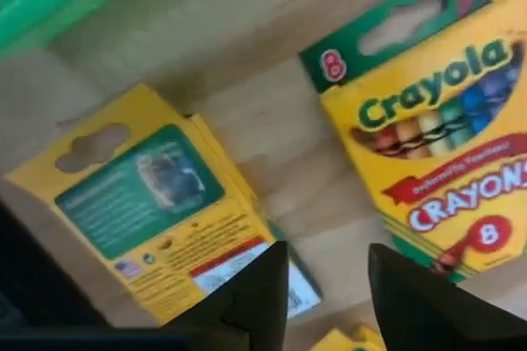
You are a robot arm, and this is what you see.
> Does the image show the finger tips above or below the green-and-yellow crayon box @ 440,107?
below
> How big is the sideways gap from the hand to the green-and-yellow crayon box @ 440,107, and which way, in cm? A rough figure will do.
right: 4 cm
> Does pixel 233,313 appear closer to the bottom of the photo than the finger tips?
yes
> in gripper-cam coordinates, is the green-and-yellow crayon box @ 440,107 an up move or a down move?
up
